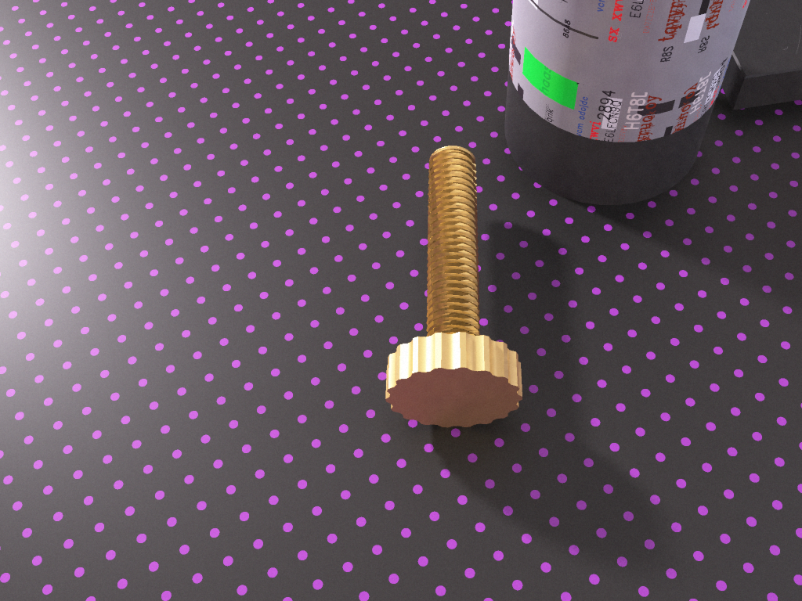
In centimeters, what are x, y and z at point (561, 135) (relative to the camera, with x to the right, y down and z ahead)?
(6.5, -6.6, 36.8)

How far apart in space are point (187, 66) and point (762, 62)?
27.0 centimetres

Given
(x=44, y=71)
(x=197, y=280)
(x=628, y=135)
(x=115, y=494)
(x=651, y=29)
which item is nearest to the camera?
(x=651, y=29)

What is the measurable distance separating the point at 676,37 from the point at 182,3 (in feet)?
0.892

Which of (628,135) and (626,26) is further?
(628,135)

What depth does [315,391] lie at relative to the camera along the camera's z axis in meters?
0.352

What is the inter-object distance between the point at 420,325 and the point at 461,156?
2.79 inches

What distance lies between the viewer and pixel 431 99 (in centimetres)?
43.1

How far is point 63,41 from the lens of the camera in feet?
1.527

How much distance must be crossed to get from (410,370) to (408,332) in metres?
0.057

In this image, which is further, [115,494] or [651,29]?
[115,494]

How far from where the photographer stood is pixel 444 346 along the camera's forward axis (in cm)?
30.6

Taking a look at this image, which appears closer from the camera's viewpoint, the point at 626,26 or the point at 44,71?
the point at 626,26

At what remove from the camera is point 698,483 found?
0.325 m

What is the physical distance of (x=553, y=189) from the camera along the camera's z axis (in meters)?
0.397

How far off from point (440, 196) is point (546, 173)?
0.188ft

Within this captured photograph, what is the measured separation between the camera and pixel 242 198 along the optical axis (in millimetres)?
405

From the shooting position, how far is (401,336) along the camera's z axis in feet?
1.191

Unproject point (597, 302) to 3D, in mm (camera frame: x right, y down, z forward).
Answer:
(79, 1, 367)

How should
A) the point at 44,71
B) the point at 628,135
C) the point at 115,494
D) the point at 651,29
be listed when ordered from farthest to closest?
the point at 44,71, the point at 628,135, the point at 115,494, the point at 651,29

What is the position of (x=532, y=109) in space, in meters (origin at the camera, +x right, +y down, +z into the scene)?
(0.054, -0.078, 0.370)

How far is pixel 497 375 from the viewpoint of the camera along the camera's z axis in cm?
30.6

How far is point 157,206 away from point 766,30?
28.6 cm
